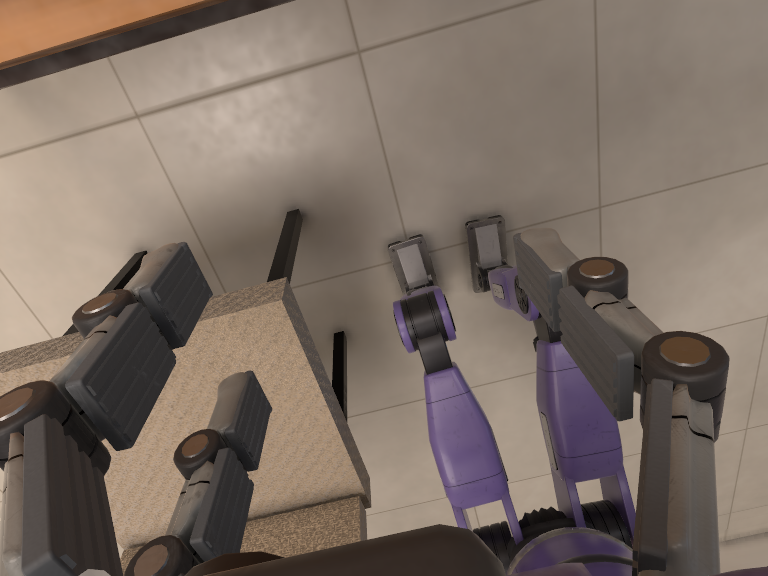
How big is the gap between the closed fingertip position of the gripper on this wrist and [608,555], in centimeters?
57.2

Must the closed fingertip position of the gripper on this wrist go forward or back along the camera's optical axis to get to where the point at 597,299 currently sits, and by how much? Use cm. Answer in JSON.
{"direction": "back", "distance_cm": 3.8}

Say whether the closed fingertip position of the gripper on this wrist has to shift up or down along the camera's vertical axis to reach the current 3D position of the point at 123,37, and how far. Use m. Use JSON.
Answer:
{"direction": "up", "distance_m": 0.192}

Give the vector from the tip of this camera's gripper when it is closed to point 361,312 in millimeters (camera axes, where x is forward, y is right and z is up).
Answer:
(1173, -60, -59)

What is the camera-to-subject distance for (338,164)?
111.8 centimetres

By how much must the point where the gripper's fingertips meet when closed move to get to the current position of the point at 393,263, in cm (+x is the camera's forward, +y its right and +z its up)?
(107.7, 2.8, 7.3)

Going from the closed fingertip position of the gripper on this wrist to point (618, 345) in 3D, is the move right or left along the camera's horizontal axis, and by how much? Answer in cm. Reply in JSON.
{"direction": "right", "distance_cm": 5.3}

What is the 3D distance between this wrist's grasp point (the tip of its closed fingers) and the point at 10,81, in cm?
37.9

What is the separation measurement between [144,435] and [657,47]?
4.231 feet

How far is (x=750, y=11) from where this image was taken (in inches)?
40.11

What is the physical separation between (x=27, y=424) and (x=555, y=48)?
46.10 inches

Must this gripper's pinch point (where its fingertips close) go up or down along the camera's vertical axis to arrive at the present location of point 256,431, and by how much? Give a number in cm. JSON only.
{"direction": "down", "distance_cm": 4.1}

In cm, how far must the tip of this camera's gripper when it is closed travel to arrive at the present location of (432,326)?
62.7

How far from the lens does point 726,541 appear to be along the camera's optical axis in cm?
203.0

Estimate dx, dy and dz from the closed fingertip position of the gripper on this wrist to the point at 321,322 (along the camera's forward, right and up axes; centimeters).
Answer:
(118.0, -17.2, -8.8)

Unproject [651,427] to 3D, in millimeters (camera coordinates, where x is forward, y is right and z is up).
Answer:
(83, 47, -24)

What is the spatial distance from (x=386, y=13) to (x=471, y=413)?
0.80m

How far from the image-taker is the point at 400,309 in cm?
78.7

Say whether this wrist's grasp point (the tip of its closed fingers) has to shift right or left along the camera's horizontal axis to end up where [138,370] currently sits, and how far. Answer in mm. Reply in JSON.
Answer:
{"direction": "left", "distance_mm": 54}

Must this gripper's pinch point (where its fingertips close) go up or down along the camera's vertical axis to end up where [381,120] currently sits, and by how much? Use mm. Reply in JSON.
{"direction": "up", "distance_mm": 388}
